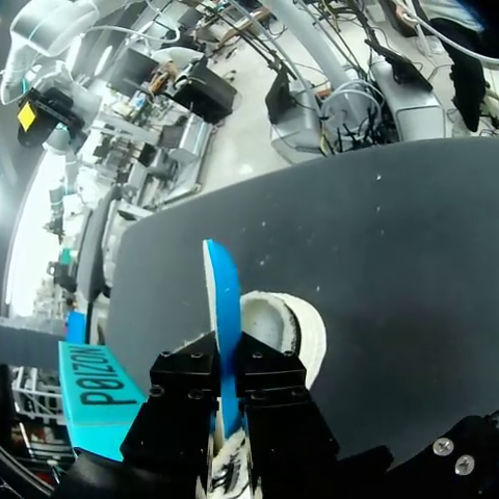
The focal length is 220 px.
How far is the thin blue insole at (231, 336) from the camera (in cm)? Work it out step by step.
True size ≈ 1.2 cm
Edges: (216, 338), (241, 336)
Size in pixels = √((241 - 216)² + (338 - 336)²) = 25 px
Depth = focal length · true size / size in pixels = 220 · 1.2 / 25 = 10.6 cm
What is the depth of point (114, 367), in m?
0.43
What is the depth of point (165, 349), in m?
0.31
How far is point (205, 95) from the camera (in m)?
1.59
